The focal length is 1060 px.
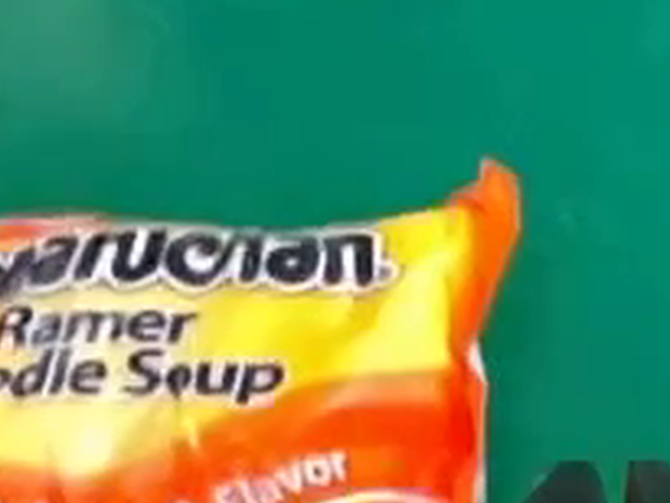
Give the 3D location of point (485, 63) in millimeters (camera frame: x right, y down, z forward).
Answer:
(32, -39, 227)

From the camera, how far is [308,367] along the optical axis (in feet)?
0.551

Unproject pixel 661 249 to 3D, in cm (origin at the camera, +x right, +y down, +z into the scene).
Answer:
(6.3, -0.1, 20.3)

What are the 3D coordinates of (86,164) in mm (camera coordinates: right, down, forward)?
(-50, -18, 240)

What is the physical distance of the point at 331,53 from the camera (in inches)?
9.32

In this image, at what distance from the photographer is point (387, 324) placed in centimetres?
16.9

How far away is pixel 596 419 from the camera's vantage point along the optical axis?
193mm

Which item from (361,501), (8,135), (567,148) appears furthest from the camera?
(8,135)

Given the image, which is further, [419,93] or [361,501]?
[419,93]

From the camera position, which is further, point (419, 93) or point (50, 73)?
point (50, 73)

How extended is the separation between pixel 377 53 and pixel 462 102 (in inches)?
0.88

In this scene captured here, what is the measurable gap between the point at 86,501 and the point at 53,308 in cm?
3.3

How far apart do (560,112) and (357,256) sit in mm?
66

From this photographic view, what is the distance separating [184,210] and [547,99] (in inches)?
3.06

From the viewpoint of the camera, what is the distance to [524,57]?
22.6 centimetres

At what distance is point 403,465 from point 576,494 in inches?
2.63

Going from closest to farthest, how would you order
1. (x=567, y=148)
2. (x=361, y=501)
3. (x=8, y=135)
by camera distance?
(x=361, y=501) → (x=567, y=148) → (x=8, y=135)

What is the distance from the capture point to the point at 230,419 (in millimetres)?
166

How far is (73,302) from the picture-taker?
18.1cm

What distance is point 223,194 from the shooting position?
23.0 centimetres

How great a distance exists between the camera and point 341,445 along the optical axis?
6.40 inches

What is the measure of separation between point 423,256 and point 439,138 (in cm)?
5.4
